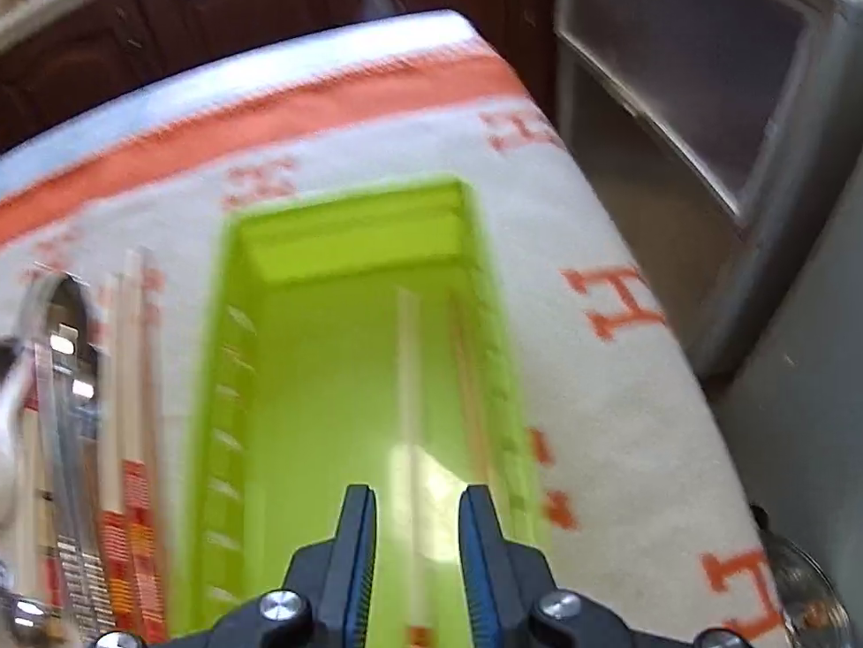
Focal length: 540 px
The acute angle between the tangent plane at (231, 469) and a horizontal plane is 83°.
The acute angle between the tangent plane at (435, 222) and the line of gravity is 12°.
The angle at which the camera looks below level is 53°.
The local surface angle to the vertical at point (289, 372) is 87°.
